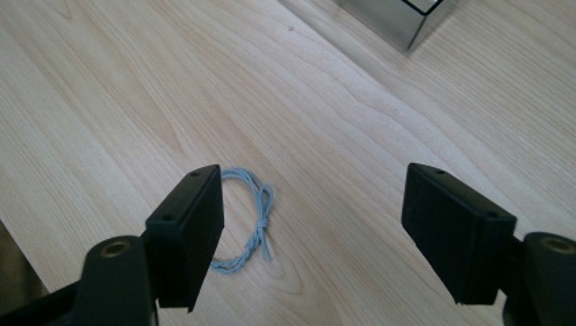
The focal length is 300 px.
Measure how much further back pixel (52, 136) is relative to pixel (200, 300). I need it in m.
Looks like 0.031 m.
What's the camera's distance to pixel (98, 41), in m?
Looks like 0.218 m.
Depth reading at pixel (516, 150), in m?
Close to 0.174 m.
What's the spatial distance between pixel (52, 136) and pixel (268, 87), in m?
Somewhere around 0.156 m.
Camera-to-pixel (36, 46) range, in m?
That's 0.223 m.
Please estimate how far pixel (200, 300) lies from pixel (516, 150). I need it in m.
It's about 0.208 m.
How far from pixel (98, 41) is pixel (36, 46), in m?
Around 0.050 m.
